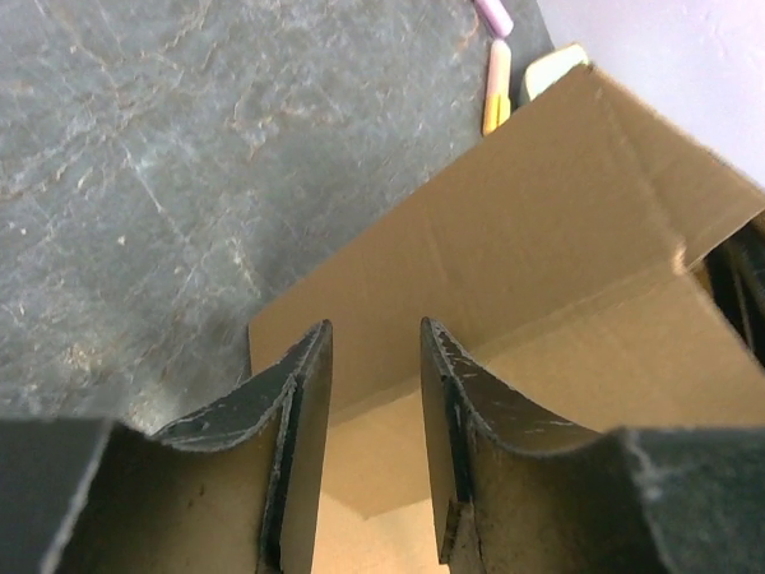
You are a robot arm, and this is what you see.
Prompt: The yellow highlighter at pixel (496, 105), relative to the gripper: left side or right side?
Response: right

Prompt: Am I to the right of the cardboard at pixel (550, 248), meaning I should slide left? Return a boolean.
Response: False

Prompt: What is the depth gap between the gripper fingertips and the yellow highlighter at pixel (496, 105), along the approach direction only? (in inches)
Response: 12.3

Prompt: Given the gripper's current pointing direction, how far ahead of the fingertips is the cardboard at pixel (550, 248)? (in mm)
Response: 5

